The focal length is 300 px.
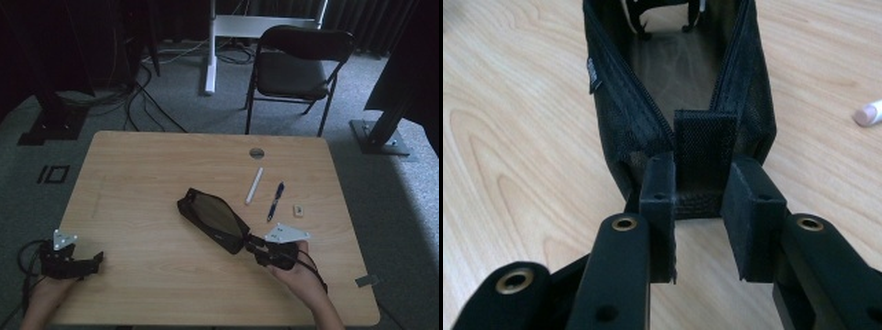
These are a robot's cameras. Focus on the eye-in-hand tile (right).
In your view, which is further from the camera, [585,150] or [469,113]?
[469,113]

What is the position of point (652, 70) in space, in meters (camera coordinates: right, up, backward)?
(-0.008, 0.074, -0.236)

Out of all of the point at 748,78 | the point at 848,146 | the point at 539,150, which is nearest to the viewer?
the point at 748,78

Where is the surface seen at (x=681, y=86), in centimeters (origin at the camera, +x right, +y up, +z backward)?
(1.4, 5.9, -22.3)

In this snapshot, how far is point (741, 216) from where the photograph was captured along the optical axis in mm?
82

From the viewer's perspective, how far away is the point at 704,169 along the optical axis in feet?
0.31

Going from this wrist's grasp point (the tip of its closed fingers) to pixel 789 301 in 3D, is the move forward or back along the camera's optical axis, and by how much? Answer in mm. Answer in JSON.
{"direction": "back", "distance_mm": 44}

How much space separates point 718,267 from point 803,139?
0.10 meters

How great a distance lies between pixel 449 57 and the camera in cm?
28.3

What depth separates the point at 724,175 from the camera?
9.7 centimetres

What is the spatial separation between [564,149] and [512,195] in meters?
0.04

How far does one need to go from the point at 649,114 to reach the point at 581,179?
0.10 metres

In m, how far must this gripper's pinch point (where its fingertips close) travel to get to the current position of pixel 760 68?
0.05

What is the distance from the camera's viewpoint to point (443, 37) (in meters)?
0.31

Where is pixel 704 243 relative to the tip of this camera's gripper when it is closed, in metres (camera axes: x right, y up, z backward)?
(0.009, -0.033, -0.037)

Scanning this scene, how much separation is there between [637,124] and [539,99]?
16.2 cm

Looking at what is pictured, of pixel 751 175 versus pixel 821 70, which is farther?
pixel 821 70

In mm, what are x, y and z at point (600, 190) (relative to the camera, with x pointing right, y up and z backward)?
(-36, -15, -175)

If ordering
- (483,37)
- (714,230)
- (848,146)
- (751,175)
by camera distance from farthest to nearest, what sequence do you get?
1. (483,37)
2. (848,146)
3. (714,230)
4. (751,175)

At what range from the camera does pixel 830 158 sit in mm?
174

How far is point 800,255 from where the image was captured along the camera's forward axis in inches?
2.43

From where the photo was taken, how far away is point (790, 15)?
0.28 metres

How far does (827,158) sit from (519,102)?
22.1 centimetres

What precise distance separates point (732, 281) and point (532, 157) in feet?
0.47

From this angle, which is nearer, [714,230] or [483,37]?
[714,230]

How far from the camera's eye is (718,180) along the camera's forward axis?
3.86 inches

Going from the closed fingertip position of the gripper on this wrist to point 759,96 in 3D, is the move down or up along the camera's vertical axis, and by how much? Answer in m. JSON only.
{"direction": "up", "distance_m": 0.031}
